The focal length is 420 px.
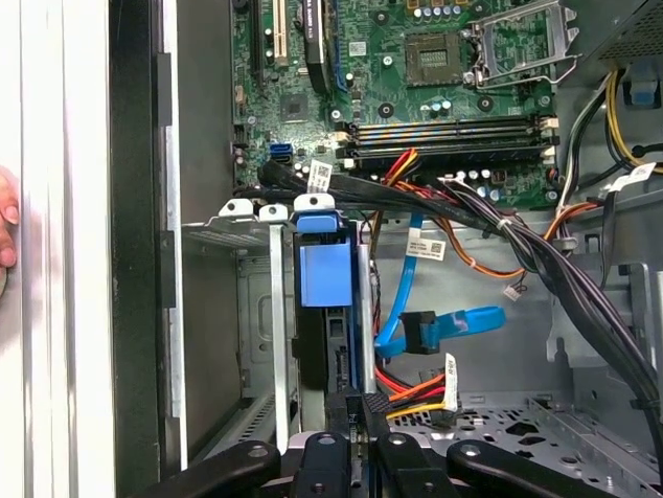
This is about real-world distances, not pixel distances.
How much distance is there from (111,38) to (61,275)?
255 millimetres

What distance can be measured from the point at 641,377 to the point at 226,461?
186 millimetres

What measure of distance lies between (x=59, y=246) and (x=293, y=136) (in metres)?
0.225

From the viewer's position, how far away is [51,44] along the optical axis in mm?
365

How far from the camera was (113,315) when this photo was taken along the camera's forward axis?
0.163m

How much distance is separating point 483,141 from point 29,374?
16.42 inches

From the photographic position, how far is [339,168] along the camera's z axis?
1.039ft

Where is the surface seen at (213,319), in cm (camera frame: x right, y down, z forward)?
(-7.5, 4.5, 26.5)

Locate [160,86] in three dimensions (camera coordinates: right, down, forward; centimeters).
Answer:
(-7.2, -6.8, 17.3)

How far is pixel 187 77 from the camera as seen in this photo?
21.6cm

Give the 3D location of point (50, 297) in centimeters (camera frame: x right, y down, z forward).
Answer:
(-24.2, 4.2, 35.2)

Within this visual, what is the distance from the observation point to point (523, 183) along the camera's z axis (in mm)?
309

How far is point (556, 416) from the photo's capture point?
0.286 metres

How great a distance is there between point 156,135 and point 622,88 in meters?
0.337

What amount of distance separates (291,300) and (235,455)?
0.082 m

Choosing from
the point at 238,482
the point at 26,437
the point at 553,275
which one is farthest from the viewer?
the point at 26,437

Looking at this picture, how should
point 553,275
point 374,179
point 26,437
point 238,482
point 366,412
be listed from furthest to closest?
point 26,437, point 374,179, point 553,275, point 366,412, point 238,482

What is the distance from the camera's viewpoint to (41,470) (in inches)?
13.52

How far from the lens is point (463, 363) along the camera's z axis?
321 millimetres

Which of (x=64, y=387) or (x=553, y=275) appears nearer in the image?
(x=553, y=275)

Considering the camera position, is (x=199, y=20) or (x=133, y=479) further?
(x=199, y=20)

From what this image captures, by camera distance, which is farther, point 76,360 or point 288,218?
point 76,360

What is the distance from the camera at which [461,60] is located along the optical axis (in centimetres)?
31.7
